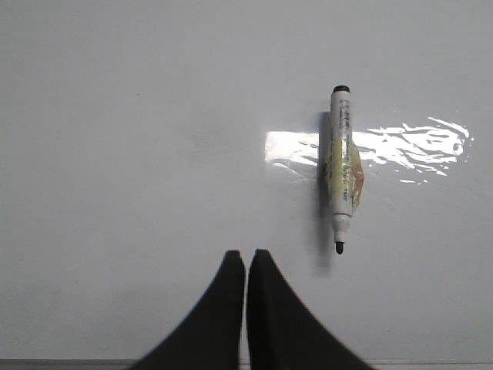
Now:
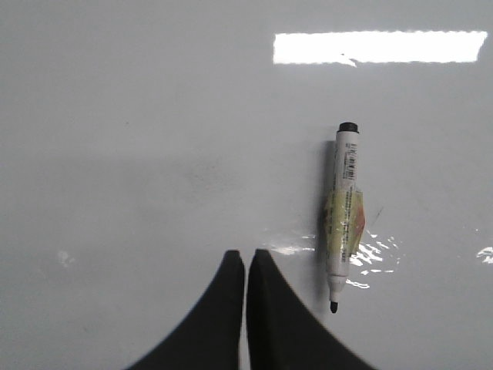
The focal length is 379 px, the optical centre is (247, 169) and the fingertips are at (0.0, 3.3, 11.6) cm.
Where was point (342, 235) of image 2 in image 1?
[342, 176]
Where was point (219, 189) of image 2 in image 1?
[223, 149]
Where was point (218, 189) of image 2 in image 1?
[222, 149]
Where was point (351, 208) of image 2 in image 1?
[349, 153]
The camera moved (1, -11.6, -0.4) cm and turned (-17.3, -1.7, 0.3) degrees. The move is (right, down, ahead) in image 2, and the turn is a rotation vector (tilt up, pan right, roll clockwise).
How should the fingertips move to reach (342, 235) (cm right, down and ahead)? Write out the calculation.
In image 1: (342, 176)
Lens distortion: small
Corrected for the turn = (342, 176) rotated by (17.3, 1.7, -0.3) degrees = (358, 58)
Parallax in y = 58 - 235 = -177 px
Pixels from centre = 58 - 169 = -111 px
Depth = (focal length × move down - pixels from centre × move ahead) / parallax = (379 × (-11.6) - (-111) × (-0.4)) / (-177) = (-4396.4 - 44.4) / (-177) = -4440.8 / (-177) = 25.1 cm
Right of the camera = (x - centre x) × depth / focal length = (342 - 247) × 25.1 / 379 = 6.3 cm
Down from the camera = (y - centre y) × depth / focal length = (235 - 169) × 25.1 / 379 = 4.4 cm
From the fingertips = (right, down, depth) - fingertips = (6.3, 4.4, 25.1) - (0.0, 3.3, 11.6) = (6.3, 1.1, 13.5) cm
Between the fingers? no
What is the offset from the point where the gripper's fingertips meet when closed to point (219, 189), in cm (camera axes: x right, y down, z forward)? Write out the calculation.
In image 1: (223, 149)
Lens distortion: small
Corrected for the turn = (223, 149) rotated by (17.3, 1.7, -0.3) degrees = (233, 29)
Parallax in y = 29 - 189 = -160 px
Pixels from centre = 29 - 169 = -140 px
Depth = (focal length × move down - pixels from centre × move ahead) / parallax = (379 × (-11.6) - (-140) × (-0.4)) / (-160) = (-4396.4 - 56) / (-160) = -4452.4 / (-160) = 27.8 cm
Right of the camera = (x - centre x) × depth / focal length = (219 - 247) × 27.8 / 379 = -2.1 cm
Down from the camera = (y - centre y) × depth / focal length = (189 - 169) × 27.8 / 379 = 1.5 cm
From the fingertips = (right, down, depth) - fingertips = (-2.1, 1.5, 27.8) - (0.0, 3.3, 11.6) = (-2.1, -1.8, 16.2) cm
Between the fingers? no
